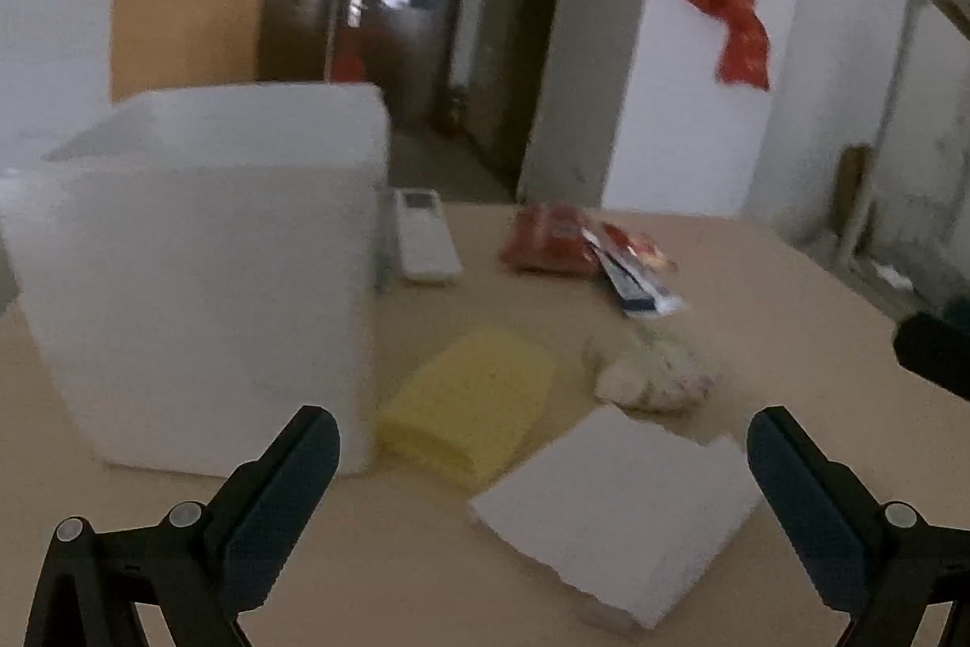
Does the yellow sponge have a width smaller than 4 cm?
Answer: nope
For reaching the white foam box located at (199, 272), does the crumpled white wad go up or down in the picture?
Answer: up
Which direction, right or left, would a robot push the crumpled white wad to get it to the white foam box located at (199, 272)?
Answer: left
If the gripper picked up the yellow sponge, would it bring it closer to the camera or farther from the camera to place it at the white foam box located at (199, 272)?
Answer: closer
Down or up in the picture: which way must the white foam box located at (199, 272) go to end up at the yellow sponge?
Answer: down
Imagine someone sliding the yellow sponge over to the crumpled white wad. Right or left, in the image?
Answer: right
